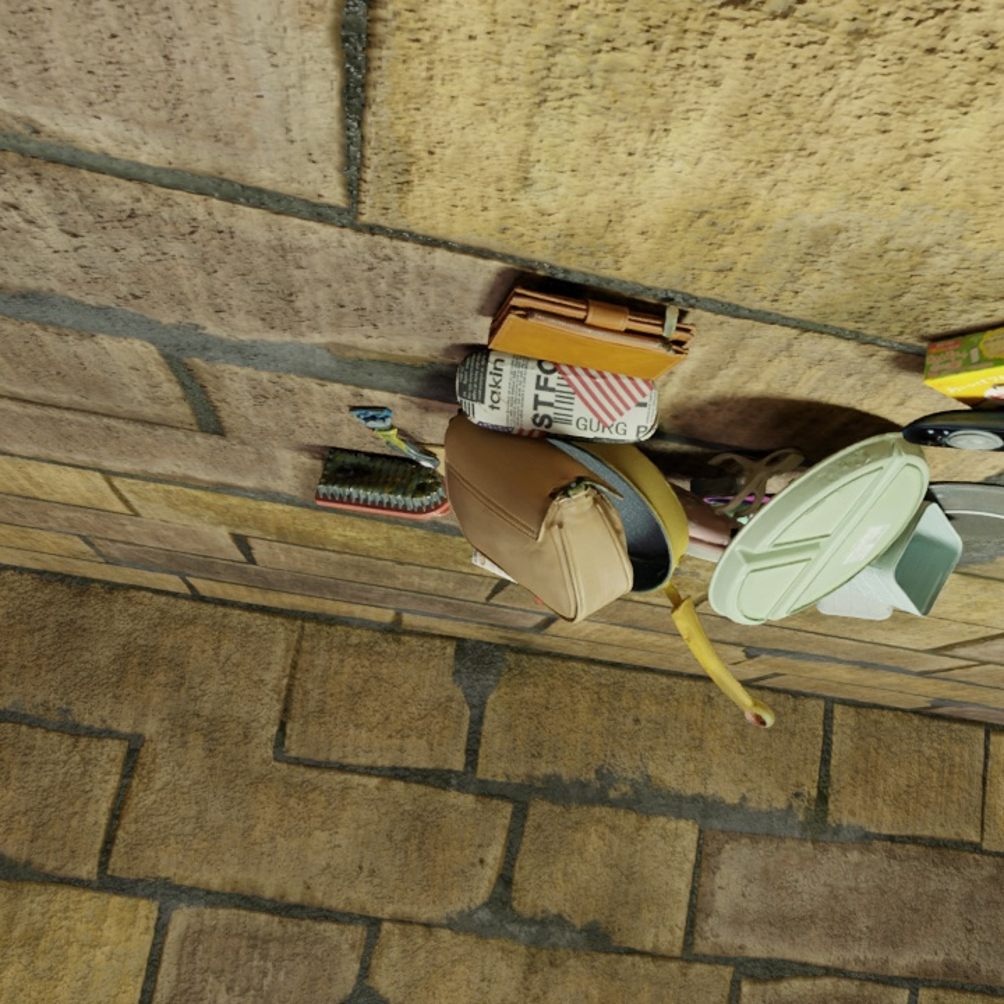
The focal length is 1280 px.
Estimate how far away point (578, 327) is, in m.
0.888
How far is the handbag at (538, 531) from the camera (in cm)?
109.1
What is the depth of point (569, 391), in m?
1.007
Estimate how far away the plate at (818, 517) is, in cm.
110.8
